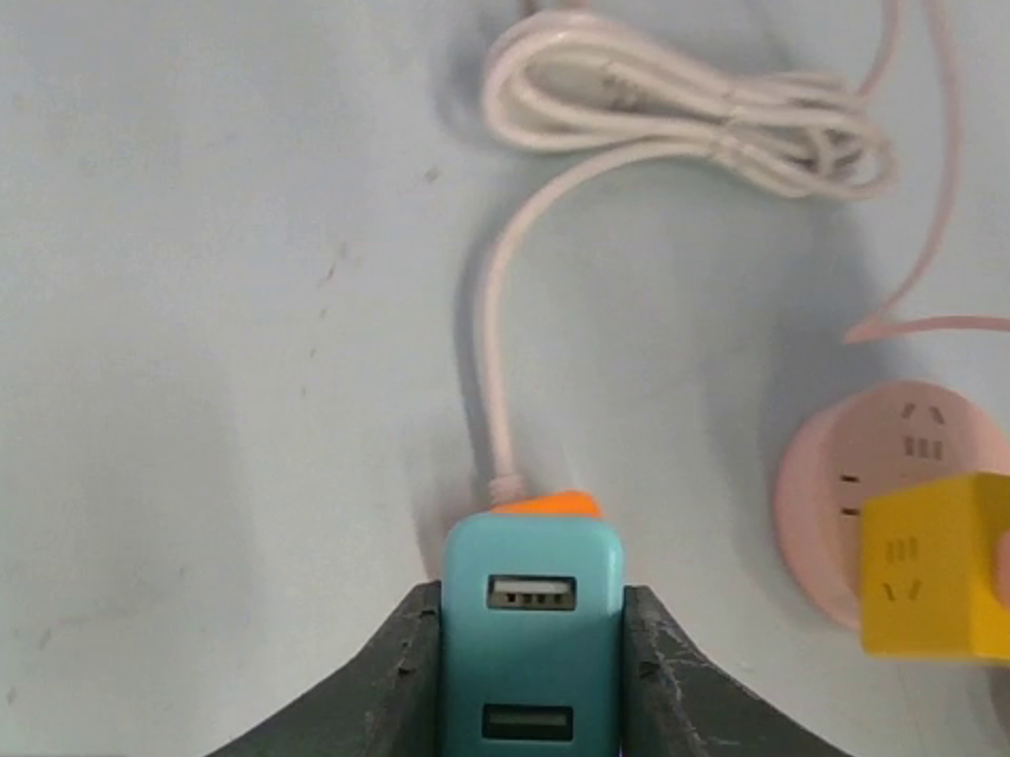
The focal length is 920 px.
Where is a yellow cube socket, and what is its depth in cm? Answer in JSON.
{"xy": [936, 522], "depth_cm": 30.0}
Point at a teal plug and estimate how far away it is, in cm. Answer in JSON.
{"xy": [531, 569], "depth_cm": 12.7}
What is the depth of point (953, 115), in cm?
42.9
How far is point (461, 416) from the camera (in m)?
0.34
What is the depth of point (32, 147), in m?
0.31
